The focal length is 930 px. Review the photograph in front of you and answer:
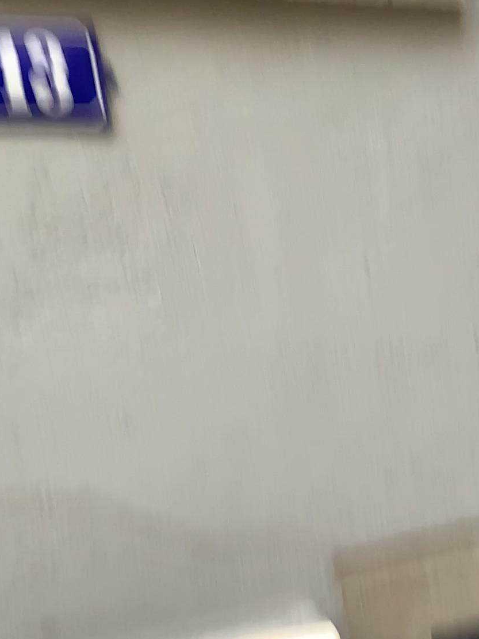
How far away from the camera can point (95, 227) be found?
126 centimetres

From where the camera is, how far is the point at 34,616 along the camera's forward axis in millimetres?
1104

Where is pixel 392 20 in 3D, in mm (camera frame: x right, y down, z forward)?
(261, -509, 1556)

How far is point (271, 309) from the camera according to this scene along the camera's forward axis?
1329mm

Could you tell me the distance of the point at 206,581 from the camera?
119 centimetres

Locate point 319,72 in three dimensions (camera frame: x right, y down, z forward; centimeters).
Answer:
(13, -40, 147)

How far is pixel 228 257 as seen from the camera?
1.33 meters

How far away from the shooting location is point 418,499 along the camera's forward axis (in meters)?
1.34

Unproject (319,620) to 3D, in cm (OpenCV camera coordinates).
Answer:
(10, 38, 119)

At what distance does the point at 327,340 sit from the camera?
1.35 metres

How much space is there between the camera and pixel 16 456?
114 centimetres

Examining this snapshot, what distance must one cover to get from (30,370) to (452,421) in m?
0.63

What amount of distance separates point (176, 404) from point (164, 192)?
304 mm

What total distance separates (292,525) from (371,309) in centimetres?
35

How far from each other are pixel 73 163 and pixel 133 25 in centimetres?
25

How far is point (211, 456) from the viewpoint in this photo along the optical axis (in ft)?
4.06
